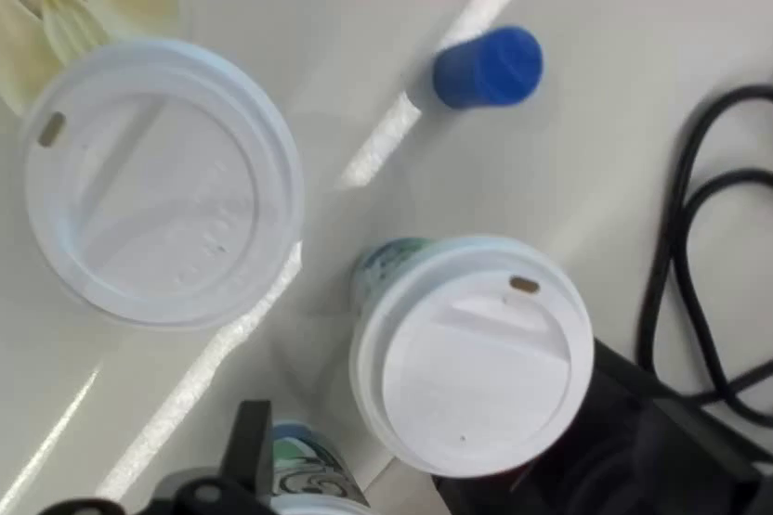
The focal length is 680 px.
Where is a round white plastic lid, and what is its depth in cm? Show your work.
Pixel: (472, 354)
Edges: (393, 450), (557, 268)
Size in pixels = sqrt((557 - 393)^2 + (450 - 268)^2) = 245 px
Actual size: about 8.7 cm
Depth = focal length * actual size / size in pixels = 680 * 8.7 / 245 = 24.1 cm
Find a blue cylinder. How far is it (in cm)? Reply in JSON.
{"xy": [489, 68], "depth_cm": 27.0}
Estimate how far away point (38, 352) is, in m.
0.342
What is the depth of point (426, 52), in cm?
32.1
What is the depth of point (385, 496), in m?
0.393
